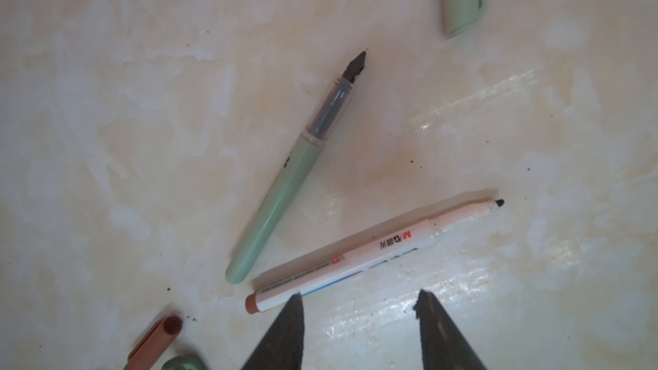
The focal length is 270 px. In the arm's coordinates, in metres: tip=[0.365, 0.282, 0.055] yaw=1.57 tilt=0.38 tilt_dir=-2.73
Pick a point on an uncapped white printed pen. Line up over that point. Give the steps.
Uncapped white printed pen: pixel (347, 263)
Where the gripper would land: (368, 263)
Offset right in the image ≈ -0.010 m
Offset up in the image ≈ -0.001 m
Image right, in the arm's axes = (cos(yaw), sin(yaw)) = (cos(1.57), sin(1.57)) = (0.001, 1.000)
Image up, in the arm's axes = (-sin(yaw), cos(yaw)) = (-1.000, 0.001)
Move = offset right · image right + offset up · image up = -0.010 · (0.001, 1.000) + (-0.001) · (-1.000, 0.001) = (0.001, -0.010) m
Goal = tip + move = (0.365, 0.282) + (0.001, -0.010) = (0.366, 0.272) m
Distance to move = √(0.001² + (-0.010)²) = 0.010 m
Lined up before moving (within 0.02 m)? 0.010 < 0.02, so yes
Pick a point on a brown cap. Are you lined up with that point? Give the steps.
Brown cap: pixel (151, 352)
Where the gripper would land: (368, 263)
Offset right in the image ≈ -0.118 m
Offset up in the image ≈ -0.055 m
Image right, in the arm's axes = (cos(yaw), sin(yaw)) = (cos(1.57), sin(1.57)) = (0.001, 1.000)
Image up, in the arm's axes = (-sin(yaw), cos(yaw)) = (-1.000, 0.001)
Move = offset right · image right + offset up · image up = -0.118 · (0.001, 1.000) + (-0.055) · (-1.000, 0.001) = (0.055, -0.118) m
Goal = tip + move = (0.365, 0.282) + (0.055, -0.118) = (0.420, 0.164) m
Distance to move = √(0.055² + (-0.118)²) = 0.130 m
Lined up (within 0.02 m)? 0.130 ≥ 0.02, so no
